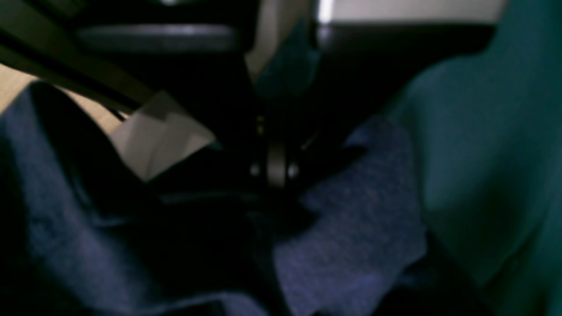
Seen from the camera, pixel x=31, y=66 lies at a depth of 0.16 m.
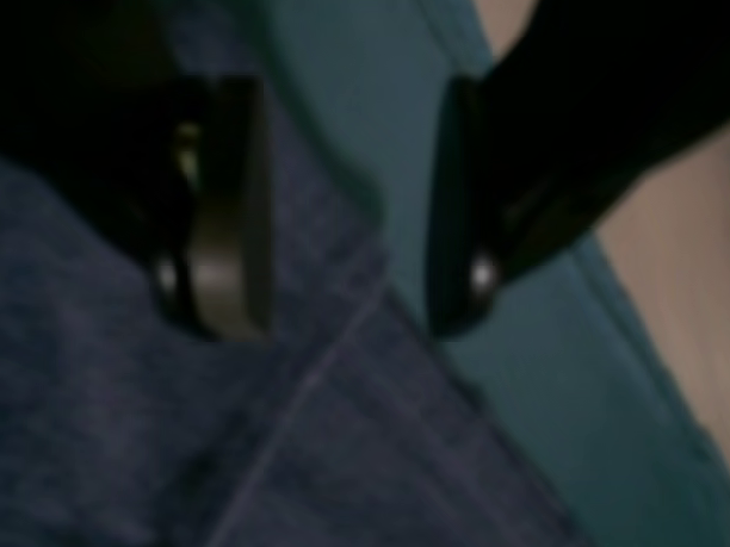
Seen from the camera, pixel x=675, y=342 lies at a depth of 0.40 m.
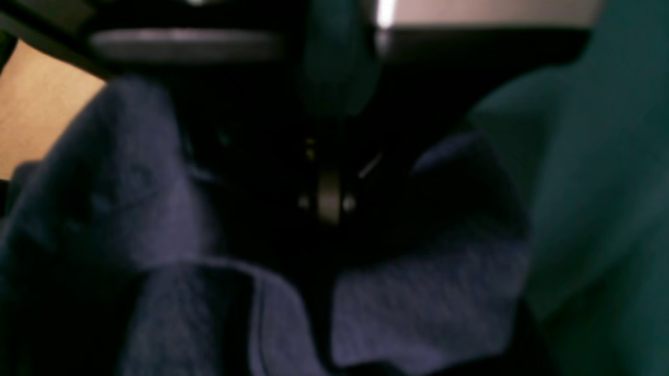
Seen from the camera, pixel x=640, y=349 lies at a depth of 0.10 m.
